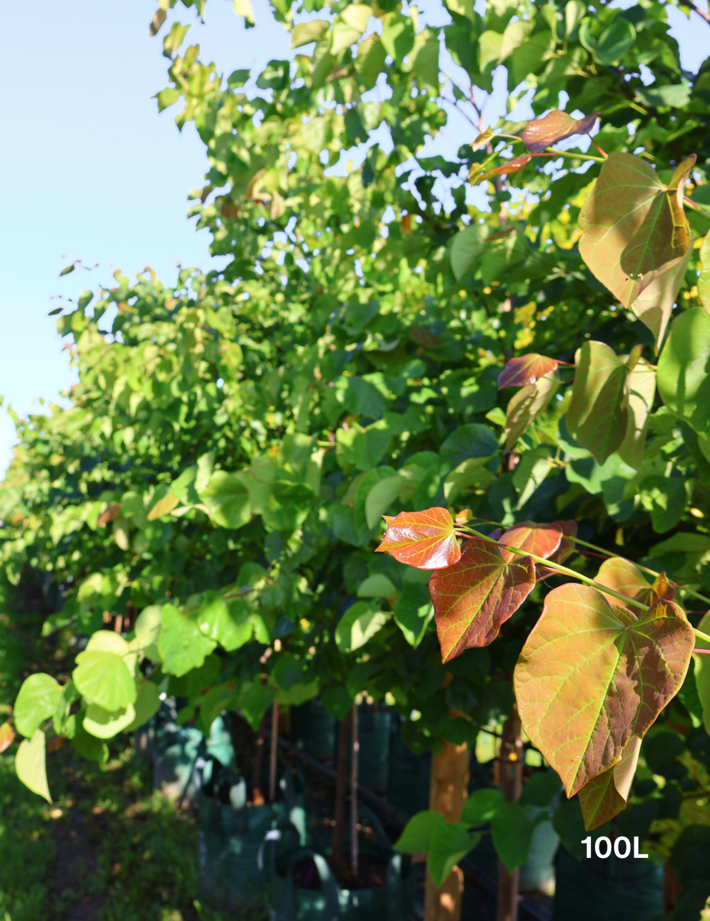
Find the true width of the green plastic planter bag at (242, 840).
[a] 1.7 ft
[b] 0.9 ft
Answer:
[a] 1.7 ft
